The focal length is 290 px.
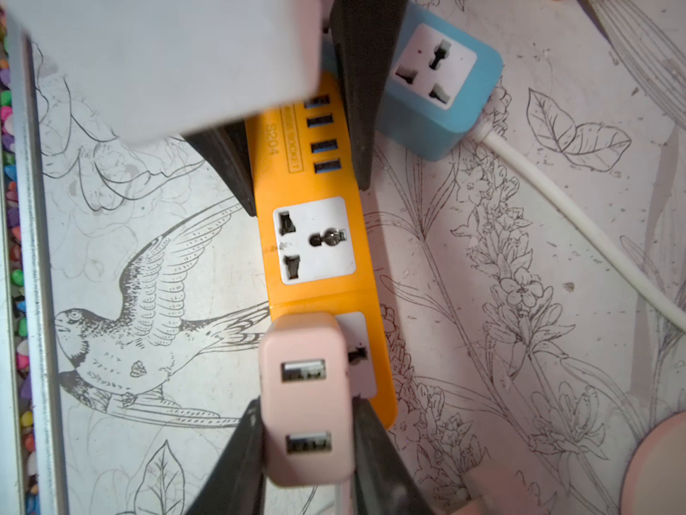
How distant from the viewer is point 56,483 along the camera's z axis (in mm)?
135

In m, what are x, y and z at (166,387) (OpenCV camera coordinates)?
(-0.096, 0.066, 0.147)

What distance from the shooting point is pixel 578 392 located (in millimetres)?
175

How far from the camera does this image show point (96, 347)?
144 mm

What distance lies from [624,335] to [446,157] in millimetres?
135

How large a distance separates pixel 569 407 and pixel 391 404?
0.385 feet

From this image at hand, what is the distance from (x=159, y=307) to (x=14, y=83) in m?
0.16

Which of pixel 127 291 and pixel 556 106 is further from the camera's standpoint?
pixel 556 106

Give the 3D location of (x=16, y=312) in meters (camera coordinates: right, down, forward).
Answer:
(-0.187, 0.030, 0.144)

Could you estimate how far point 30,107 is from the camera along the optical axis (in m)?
0.15

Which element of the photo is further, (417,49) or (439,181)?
(439,181)

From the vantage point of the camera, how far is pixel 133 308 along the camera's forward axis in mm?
148

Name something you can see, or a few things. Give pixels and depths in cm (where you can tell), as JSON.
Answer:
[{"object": "white cable", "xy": [572, 213]}, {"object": "blue cube socket", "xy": [434, 84], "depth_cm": 15.1}, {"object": "plug", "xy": [306, 402], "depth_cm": 8.3}]

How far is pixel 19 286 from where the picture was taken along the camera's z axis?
144 mm

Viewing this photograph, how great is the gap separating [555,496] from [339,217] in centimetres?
17.9

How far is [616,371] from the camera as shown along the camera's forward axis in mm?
179

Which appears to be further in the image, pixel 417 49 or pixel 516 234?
pixel 516 234

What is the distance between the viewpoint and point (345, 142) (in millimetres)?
124
